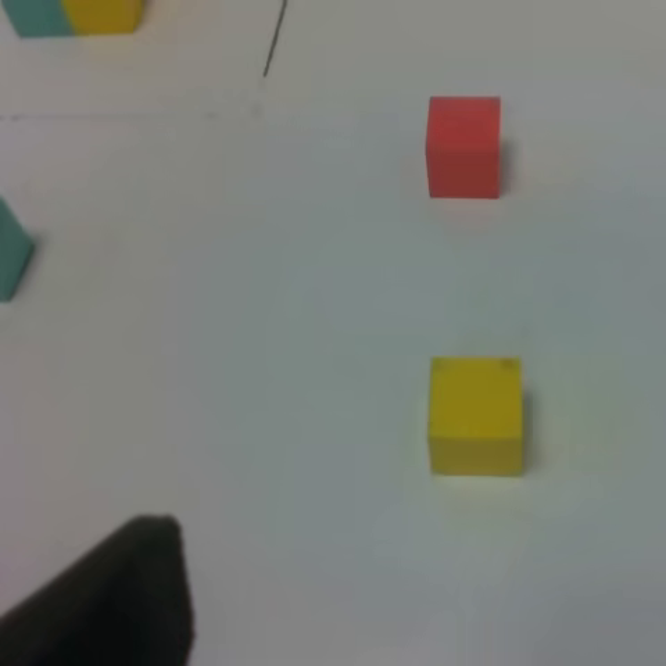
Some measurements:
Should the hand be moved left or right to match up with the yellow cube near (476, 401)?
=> Right.
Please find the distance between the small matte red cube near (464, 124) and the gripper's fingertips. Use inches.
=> About 14.4 inches.
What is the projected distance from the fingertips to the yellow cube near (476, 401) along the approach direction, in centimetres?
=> About 21.9 centimetres.
